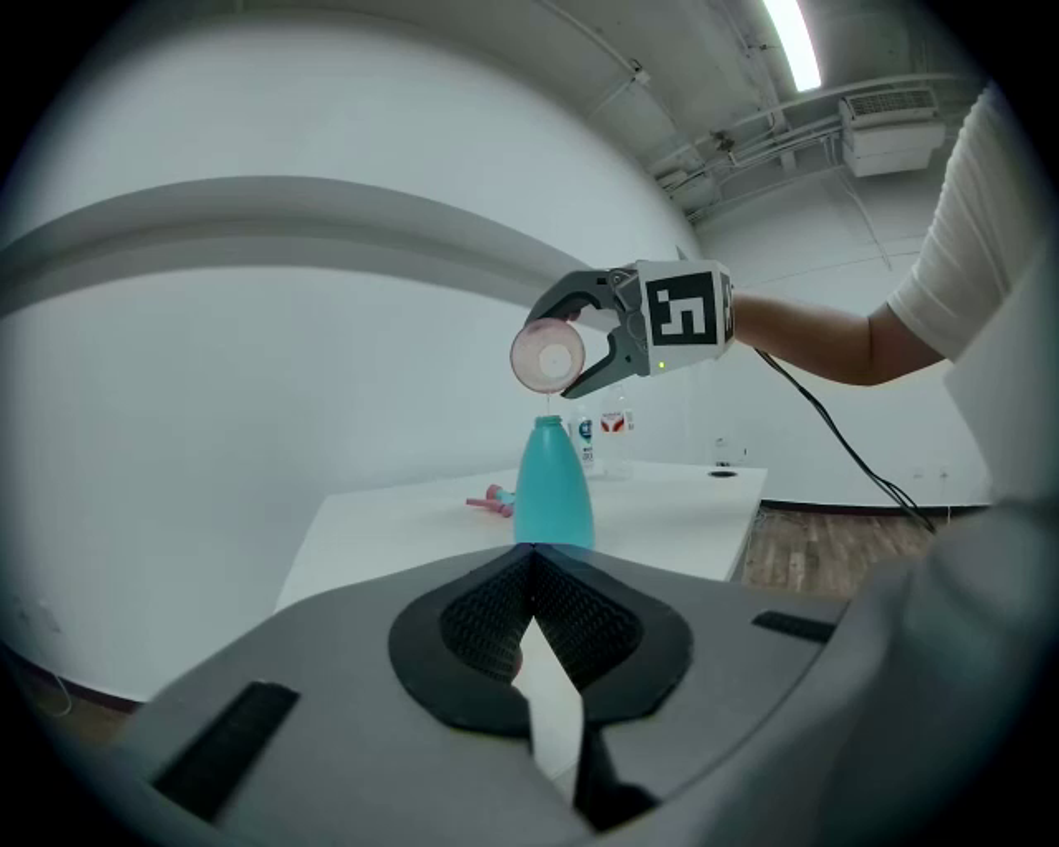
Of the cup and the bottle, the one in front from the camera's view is the bottle.
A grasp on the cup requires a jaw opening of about 3.1 inches.
